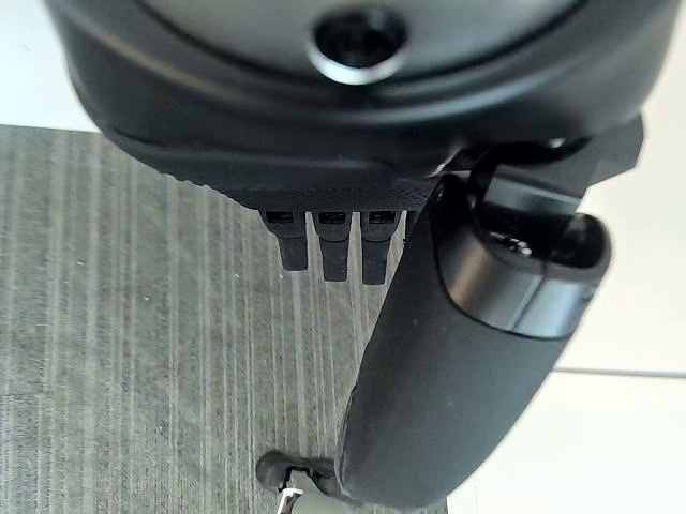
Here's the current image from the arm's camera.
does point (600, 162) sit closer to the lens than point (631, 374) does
yes
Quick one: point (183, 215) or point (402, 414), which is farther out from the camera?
point (183, 215)
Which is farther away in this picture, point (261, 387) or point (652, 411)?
point (261, 387)
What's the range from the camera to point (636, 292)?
about 300 mm
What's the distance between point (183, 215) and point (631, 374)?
about 619 mm
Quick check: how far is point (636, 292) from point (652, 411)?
about 107 mm
